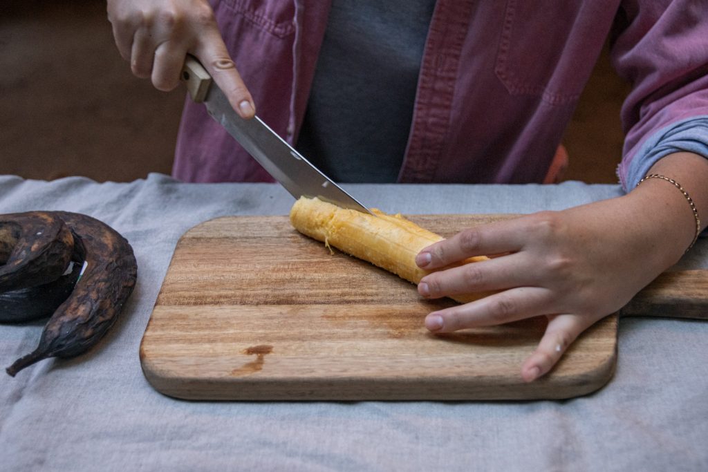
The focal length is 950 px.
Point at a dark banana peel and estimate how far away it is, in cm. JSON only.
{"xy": [88, 292], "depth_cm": 67.8}
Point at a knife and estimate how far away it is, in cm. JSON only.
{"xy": [265, 142], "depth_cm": 75.5}
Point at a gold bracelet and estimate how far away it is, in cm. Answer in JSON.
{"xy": [686, 198], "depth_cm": 69.2}
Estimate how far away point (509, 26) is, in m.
0.80
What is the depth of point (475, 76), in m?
0.81
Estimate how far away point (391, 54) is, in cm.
82.8
